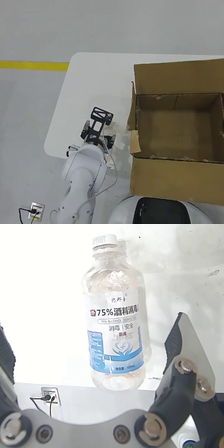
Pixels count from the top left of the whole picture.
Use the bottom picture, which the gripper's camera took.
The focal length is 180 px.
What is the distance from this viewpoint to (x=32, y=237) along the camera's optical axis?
0.812 feet

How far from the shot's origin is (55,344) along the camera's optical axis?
0.955 ft

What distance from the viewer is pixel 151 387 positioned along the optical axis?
27.6 centimetres

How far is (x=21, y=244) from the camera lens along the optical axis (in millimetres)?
255

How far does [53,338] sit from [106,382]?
4.86 inches

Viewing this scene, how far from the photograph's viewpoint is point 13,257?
0.265 meters

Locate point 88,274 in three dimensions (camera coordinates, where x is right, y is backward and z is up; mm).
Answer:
(-25, -197, 69)

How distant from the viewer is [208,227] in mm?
199

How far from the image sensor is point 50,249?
247 mm

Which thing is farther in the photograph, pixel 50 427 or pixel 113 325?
pixel 113 325

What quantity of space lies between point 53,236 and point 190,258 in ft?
0.611

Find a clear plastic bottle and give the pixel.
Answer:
(115, 330)

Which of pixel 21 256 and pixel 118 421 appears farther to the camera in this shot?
pixel 21 256

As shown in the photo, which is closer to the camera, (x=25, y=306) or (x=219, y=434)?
(x=219, y=434)

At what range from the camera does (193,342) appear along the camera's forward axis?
110 millimetres

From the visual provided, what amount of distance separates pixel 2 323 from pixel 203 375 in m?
0.321

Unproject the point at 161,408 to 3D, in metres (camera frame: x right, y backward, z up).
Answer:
(0.019, -0.079, -0.028)

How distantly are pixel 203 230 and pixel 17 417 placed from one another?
0.799 ft
